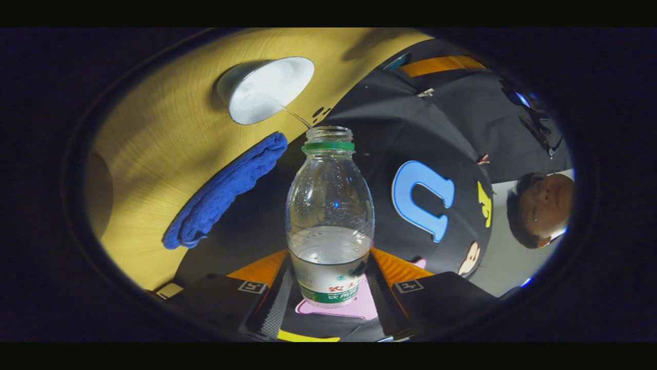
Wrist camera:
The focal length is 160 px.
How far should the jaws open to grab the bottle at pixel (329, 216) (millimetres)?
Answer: It measures about 60 mm.
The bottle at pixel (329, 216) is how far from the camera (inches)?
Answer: Around 4.0 in.
